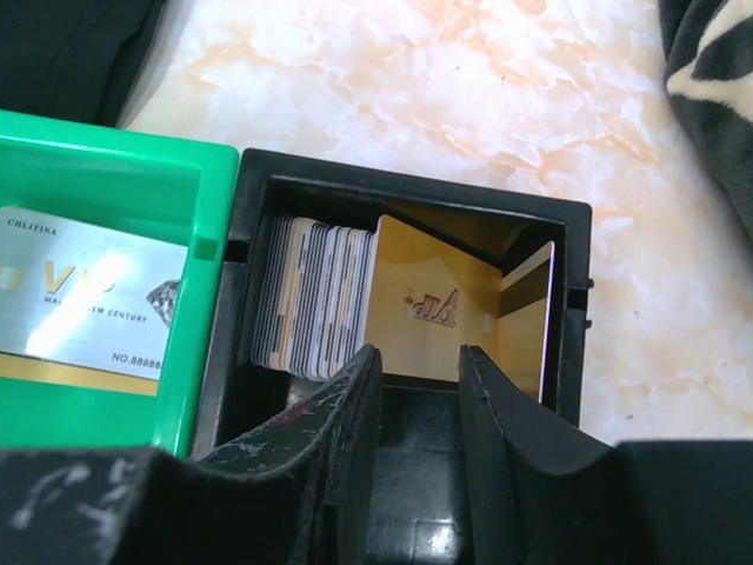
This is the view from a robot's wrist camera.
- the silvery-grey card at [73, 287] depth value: 7.8 inches
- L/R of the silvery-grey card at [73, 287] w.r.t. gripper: Left
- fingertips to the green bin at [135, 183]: 4.5 inches
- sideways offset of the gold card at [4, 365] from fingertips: Left by 6.4 inches
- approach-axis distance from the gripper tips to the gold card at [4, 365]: 0.9 inches
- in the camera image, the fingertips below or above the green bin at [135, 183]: Below
